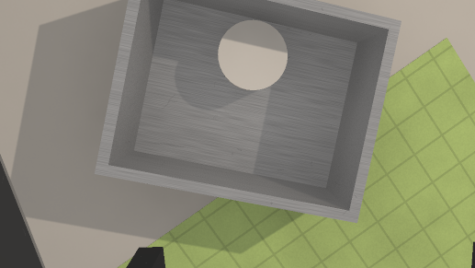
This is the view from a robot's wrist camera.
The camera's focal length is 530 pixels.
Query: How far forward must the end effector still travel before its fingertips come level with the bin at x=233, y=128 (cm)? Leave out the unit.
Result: 11.2
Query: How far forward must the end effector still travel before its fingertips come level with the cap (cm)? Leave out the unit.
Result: 9.7
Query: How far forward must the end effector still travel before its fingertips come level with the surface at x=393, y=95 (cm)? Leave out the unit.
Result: 12.9
